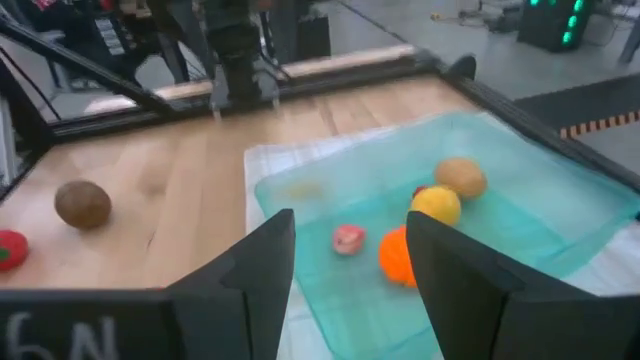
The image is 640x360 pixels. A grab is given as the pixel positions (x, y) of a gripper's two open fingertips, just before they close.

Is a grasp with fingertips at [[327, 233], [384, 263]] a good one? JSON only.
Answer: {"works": false, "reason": "blocked"}

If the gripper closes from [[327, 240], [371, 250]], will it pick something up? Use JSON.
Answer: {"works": true}

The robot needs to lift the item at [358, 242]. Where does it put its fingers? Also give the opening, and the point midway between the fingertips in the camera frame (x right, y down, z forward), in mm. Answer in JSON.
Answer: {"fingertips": [[315, 265], [379, 227]], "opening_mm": 76, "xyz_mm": [29, 67, 313]}

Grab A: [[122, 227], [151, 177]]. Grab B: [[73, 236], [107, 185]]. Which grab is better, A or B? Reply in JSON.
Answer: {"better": "B", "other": "misses"}

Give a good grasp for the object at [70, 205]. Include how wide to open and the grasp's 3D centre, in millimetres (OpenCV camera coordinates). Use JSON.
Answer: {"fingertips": [[53, 227], [117, 192]], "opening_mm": 73, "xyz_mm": [-277, 39, 382]}

